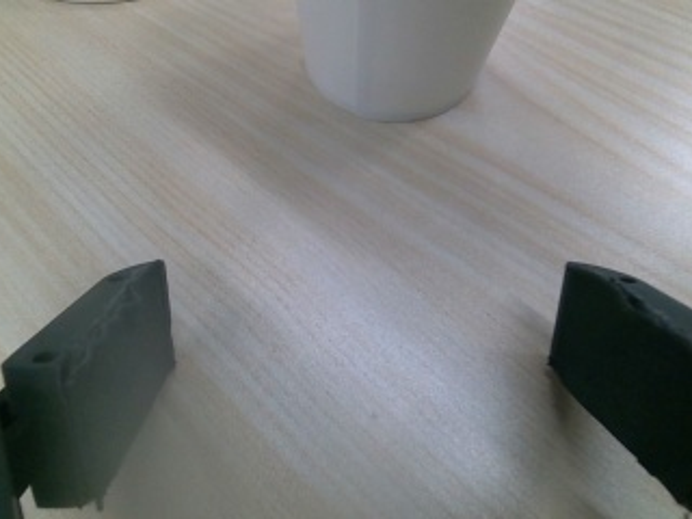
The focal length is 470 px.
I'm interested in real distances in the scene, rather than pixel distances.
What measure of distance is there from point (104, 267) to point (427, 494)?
0.293 feet

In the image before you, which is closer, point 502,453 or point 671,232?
point 502,453

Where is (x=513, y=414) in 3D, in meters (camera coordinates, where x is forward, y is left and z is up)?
(0.101, -0.035, -0.033)

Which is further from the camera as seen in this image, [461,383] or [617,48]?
[617,48]

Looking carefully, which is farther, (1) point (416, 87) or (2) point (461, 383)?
(1) point (416, 87)

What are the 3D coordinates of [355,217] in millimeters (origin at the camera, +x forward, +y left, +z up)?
(123, -2, 11)

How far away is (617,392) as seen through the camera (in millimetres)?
77

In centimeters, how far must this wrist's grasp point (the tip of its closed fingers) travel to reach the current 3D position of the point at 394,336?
1.5

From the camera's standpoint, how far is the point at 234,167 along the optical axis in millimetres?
129

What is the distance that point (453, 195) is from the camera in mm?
128

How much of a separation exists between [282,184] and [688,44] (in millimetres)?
146

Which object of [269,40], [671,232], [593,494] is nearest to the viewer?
[593,494]

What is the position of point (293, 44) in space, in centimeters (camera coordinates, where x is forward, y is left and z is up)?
(15.5, 1.8, 7.1)

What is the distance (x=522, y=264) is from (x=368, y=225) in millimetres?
39

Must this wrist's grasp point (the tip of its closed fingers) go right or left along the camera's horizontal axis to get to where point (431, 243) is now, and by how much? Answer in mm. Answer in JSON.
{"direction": "right", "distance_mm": 19}

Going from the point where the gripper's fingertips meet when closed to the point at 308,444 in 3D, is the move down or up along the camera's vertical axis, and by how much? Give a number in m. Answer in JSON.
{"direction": "down", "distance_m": 0.031}

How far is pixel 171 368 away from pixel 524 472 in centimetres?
7.6

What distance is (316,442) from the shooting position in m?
0.096

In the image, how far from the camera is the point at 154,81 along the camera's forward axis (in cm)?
14.4

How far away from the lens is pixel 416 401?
3.98 inches

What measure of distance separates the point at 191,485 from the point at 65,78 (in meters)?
0.129

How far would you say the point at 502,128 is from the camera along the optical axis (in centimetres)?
14.1

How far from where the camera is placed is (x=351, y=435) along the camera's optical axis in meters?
0.097

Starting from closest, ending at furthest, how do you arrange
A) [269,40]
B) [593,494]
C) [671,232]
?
[593,494]
[671,232]
[269,40]

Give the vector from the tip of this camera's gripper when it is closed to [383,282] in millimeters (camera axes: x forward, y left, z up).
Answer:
(2, -7, 1)

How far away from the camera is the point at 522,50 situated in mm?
158

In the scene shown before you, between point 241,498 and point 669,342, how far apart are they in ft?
0.254
